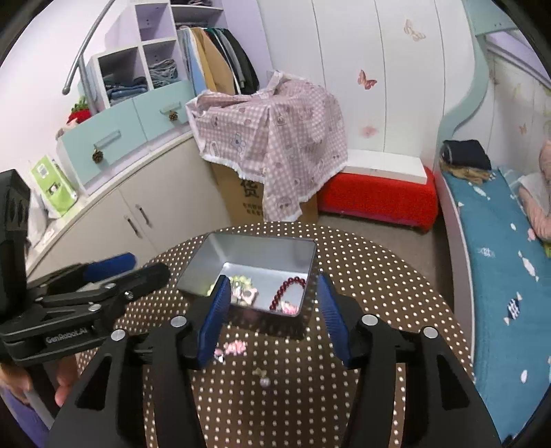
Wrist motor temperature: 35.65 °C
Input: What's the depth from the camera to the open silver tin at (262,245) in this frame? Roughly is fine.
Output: 26 cm.
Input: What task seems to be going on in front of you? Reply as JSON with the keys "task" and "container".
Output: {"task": "sorting small trinkets into or out of a container", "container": "open grey tin"}
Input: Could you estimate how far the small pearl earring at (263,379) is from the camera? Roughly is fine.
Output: 18 cm.
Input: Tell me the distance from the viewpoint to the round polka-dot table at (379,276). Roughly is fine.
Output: 25 cm.
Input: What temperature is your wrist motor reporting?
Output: My wrist motor is reporting 35.65 °C.
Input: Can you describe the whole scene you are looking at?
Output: A dotted table in a bedroom holds an open grey tin with small trinkets in it, and a few more lie on the cloth nearby. Black gripper jaws reach in from the bottom, and another black gripper device with a hand beside it is on the left. Behind the table are white cabinets, a cloth-draped cardboard box, a red seat-like block with a white top, and a bed with a blue sheet.
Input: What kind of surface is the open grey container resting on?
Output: It is resting on a table covered with a dark brown, white-dotted cloth.
